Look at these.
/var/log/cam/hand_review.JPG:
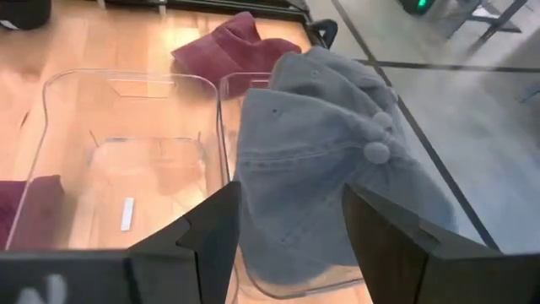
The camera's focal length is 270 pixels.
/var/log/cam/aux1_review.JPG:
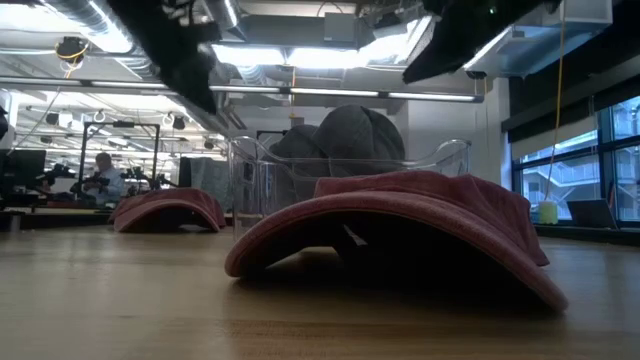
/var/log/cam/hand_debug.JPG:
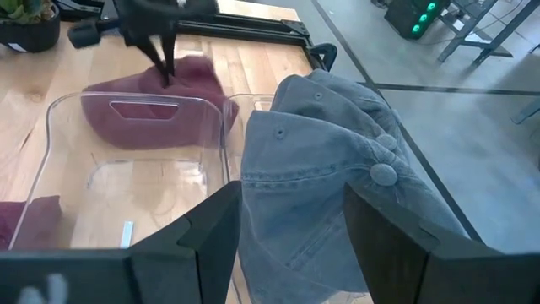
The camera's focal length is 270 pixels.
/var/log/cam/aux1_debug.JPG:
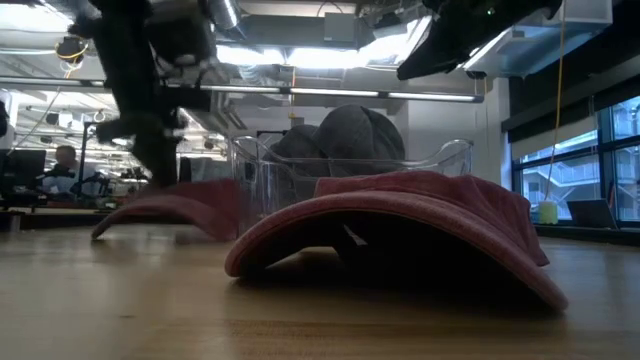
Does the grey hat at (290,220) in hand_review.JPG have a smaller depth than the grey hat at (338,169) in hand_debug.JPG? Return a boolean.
False

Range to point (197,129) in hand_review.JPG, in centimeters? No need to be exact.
Approx. 41 cm

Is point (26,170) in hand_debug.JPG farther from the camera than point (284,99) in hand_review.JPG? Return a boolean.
True

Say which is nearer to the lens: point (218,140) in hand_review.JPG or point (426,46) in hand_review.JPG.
Point (218,140) in hand_review.JPG

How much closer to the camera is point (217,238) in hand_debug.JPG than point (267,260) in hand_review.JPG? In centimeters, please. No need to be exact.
15 cm

